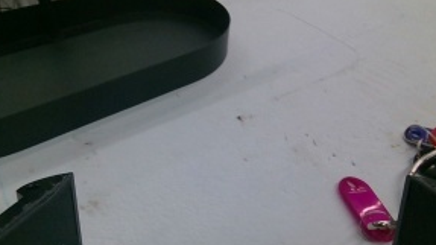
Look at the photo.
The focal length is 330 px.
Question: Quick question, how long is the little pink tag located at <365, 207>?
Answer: 1.8 inches.

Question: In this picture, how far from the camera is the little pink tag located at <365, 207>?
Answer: 7.7 inches.

